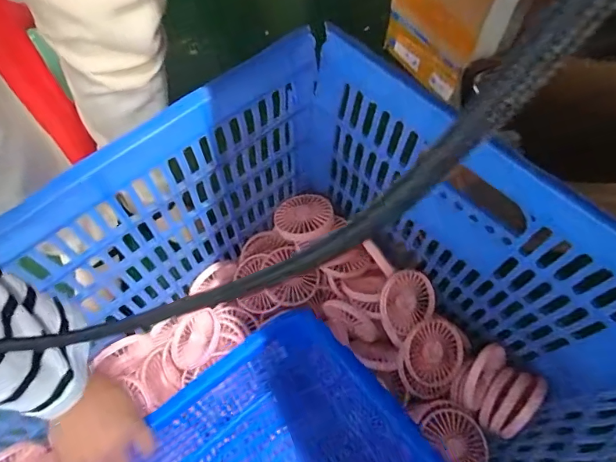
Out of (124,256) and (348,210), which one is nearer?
(124,256)

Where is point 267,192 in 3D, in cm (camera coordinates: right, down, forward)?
(-5.7, -5.5, 58.8)

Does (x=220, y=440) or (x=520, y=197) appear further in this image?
(x=220, y=440)

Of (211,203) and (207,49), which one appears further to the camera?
(207,49)

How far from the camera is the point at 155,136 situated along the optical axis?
1.254 ft

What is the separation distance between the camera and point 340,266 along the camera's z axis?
2.007 ft

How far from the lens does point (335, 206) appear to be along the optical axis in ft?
2.082

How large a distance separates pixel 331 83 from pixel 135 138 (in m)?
0.222

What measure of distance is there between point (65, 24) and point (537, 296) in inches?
21.89

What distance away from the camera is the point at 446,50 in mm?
823

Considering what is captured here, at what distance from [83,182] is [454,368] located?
510 millimetres

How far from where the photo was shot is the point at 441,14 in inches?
31.35

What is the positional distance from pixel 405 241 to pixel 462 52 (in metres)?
0.437

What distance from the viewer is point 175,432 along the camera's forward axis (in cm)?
53.4

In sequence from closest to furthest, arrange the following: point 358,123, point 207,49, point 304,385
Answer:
point 358,123, point 304,385, point 207,49

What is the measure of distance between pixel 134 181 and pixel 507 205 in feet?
1.152

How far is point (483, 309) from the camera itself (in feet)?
1.724

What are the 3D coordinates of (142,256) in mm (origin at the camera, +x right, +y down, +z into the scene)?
(-191, 29, 482)

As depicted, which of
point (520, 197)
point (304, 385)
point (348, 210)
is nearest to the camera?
point (520, 197)

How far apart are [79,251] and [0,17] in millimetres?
383

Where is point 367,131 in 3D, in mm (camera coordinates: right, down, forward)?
(68, -113, 473)

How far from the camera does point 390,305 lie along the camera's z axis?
572mm

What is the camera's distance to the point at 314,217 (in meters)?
0.609
